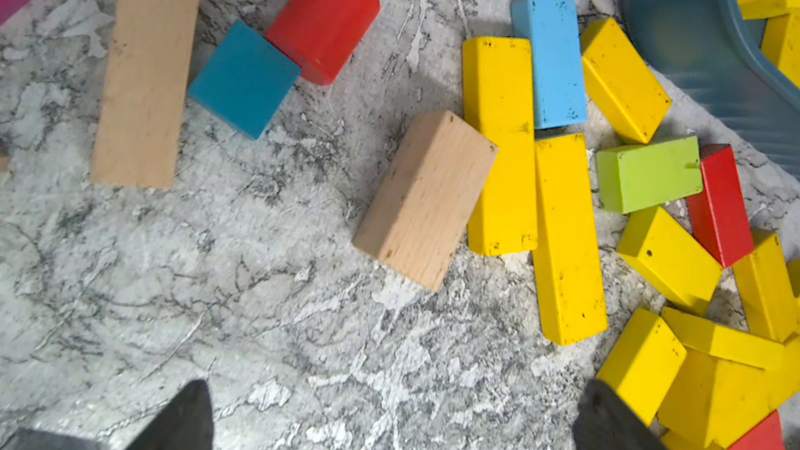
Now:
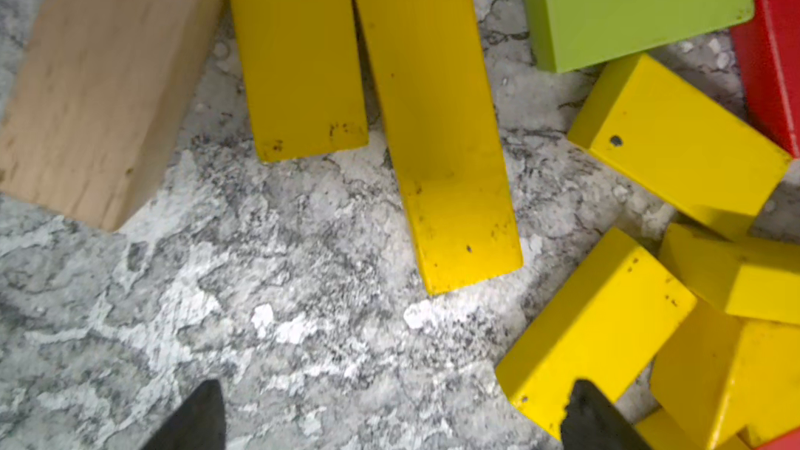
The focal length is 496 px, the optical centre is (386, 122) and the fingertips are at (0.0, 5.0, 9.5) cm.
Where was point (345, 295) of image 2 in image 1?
[501, 351]
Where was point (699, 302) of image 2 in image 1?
[690, 352]
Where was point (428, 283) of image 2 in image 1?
[561, 338]
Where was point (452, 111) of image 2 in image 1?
[578, 231]
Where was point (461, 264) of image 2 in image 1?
[579, 325]
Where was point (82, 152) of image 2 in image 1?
[431, 241]
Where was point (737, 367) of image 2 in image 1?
[716, 389]
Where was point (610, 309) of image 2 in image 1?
[647, 357]
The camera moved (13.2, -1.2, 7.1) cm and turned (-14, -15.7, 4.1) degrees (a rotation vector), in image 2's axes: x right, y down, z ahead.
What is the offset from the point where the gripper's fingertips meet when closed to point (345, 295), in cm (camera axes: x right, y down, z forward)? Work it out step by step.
Same point in image 1: (501, 351)
Lens distortion: small
With the camera's turn undone = (501, 351) rotated by (14, 15.7, -4.1) degrees = (655, 219)
Shift in x = 655 - 345 = 310 px
Pixels from centre = 655 - 386 = 269 px
Depth = (focal length * move right - pixels from centre * move ahead) / shift = (496 * 13.2 - 269 * 7.1) / 310 = (6547.2 - 1909.9) / 310 = 4637.3 / 310 = 15.0 cm
Right of the camera: about -1.2 cm
Down from the camera: about 4.9 cm
Offset = (right, down, depth) - fingertips = (-1.2, 4.9, 15.0) - (0.0, 5.0, 9.5) = (-1.2, -0.1, 5.5) cm
Between the fingers? no
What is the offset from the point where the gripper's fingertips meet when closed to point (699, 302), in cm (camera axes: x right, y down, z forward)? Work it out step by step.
Same point in image 1: (690, 352)
Lens distortion: small
With the camera's turn undone = (690, 352) rotated by (14, 15.7, -4.1) degrees = (896, 223)
Shift in x = 896 - 699 = 197 px
Pixels from centre = 896 - 386 = 510 px
Depth = (focal length * move right - pixels from centre * move ahead) / shift = (496 * 13.2 - 510 * 7.1) / 197 = (6547.2 - 3621) / 197 = 2926.2 / 197 = 14.9 cm
Right of the camera: about 9.4 cm
Down from the camera: about 5.0 cm
Offset = (right, down, depth) - fingertips = (9.4, 5.0, 14.9) - (0.0, 5.0, 9.5) = (9.4, 0.0, 5.4) cm
Between the fingers? no
